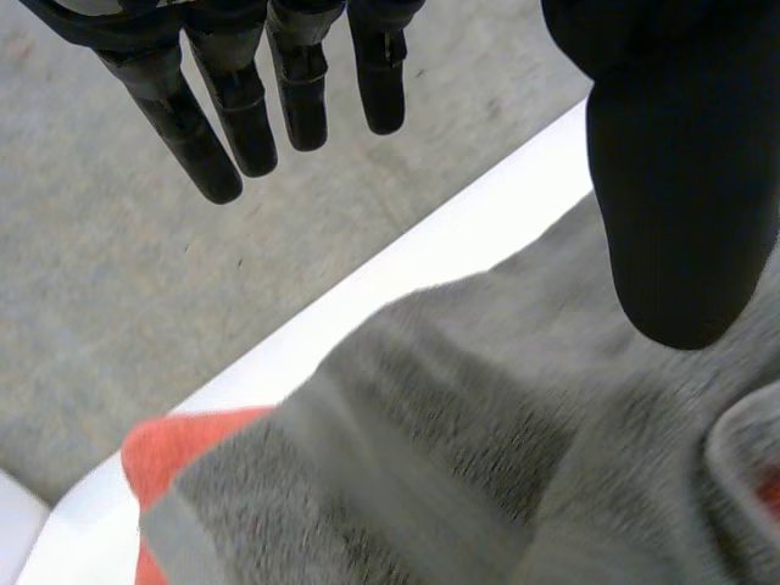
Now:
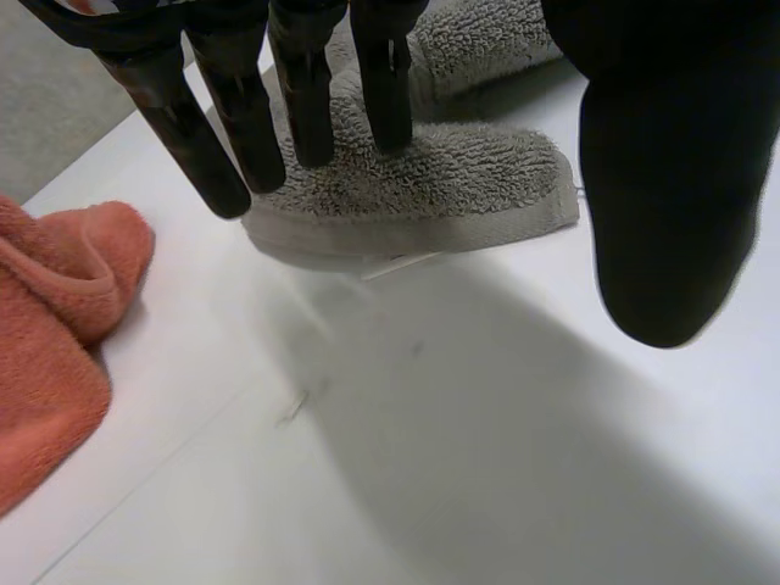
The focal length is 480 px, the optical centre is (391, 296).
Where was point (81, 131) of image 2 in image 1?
[192, 375]
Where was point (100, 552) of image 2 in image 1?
out of view
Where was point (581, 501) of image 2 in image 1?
out of view
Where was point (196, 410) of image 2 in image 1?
out of view
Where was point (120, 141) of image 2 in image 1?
[223, 392]
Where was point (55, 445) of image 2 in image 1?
out of view
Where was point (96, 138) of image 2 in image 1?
[205, 381]
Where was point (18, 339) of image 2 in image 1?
out of view
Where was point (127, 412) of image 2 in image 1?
out of view
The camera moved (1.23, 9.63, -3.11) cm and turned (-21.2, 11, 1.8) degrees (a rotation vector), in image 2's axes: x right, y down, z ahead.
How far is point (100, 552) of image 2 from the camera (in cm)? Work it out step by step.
In image 1: out of view, so can't triangulate
Estimated depth ≈ 18.8 cm
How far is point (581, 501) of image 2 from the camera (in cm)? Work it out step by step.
In image 1: out of view, so can't triangulate
Estimated depth ≈ 12.4 cm
